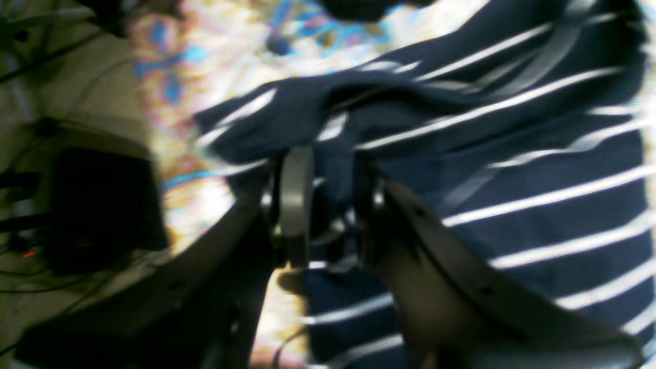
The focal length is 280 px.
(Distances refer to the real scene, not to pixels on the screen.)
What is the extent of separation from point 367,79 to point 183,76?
0.391 ft

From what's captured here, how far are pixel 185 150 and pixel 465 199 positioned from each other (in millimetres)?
177

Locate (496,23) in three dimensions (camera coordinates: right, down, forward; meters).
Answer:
(0.101, -0.097, 0.169)

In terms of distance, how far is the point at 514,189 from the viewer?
0.534 feet

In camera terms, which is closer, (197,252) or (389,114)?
(197,252)

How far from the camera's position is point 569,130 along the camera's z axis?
0.552 ft

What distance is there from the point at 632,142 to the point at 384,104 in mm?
153

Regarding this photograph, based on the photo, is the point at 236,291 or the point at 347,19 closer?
the point at 236,291

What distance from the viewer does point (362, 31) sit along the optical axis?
0.176 metres

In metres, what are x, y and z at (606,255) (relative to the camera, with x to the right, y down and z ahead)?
(0.166, 0.042, 0.166)

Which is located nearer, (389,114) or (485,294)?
(485,294)

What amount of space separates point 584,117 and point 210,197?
241mm

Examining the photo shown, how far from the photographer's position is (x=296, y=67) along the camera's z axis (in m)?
0.178

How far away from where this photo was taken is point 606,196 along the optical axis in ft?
0.539

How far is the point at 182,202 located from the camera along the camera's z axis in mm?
193

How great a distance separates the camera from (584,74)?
0.164m

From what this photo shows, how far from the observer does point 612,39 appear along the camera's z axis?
0.162 m

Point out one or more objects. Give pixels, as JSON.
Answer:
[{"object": "T-shirt", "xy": [513, 169]}]
